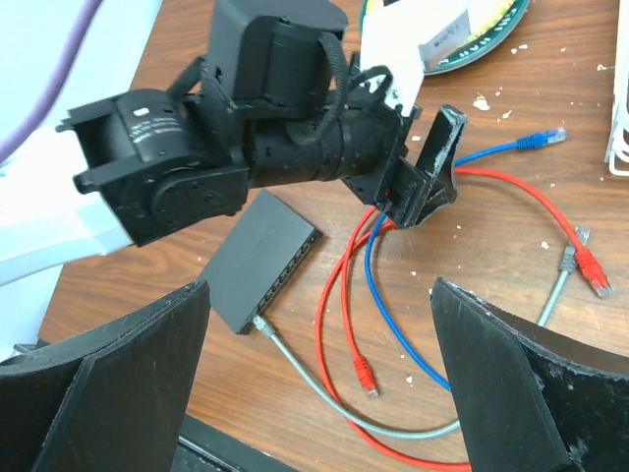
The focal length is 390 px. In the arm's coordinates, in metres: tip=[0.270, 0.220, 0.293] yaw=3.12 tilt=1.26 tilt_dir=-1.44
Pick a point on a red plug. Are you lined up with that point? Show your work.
Red plug: at (591, 267)
Going straight down, the gripper lands at: (442, 344)
Gap right in the image ≈ 0.136 m
Gap up in the image ≈ 0.057 m
Image right, in the arm's axes = (cos(yaw), sin(yaw)) = (cos(3.12), sin(3.12)) = (-1.000, 0.022)
Image up, in the arm's axes = (-sin(yaw), cos(yaw)) = (-0.022, -1.000)
Move = gap right * image right + gap up * image up = 0.136 * (-1.000, 0.022) + 0.057 * (-0.022, -1.000) = (-0.137, -0.054) m
New position = tip + move = (0.270, 0.220) + (-0.137, -0.054) = (0.133, 0.166) m
Distance to move = sqrt((-0.137)^2 + (-0.054)^2) = 0.147 m
Lined up (within 0.02 m)? 0.147 >= 0.02, so no
